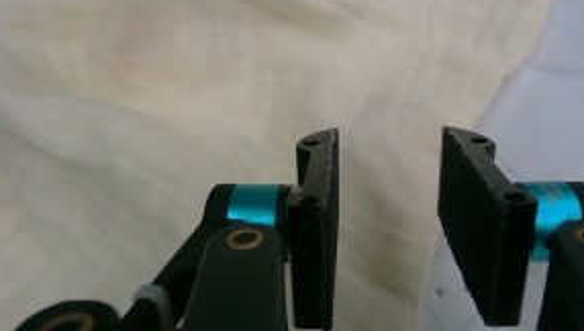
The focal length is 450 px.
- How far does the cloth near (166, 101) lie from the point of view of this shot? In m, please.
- 0.174 m.
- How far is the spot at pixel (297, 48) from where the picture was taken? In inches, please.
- 6.8 in.
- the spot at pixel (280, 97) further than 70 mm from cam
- Yes.
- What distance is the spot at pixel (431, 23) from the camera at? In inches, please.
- 6.5 in.
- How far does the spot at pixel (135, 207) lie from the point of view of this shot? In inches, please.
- 6.1 in.
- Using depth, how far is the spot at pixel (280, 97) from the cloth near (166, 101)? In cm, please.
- 4.4 cm.
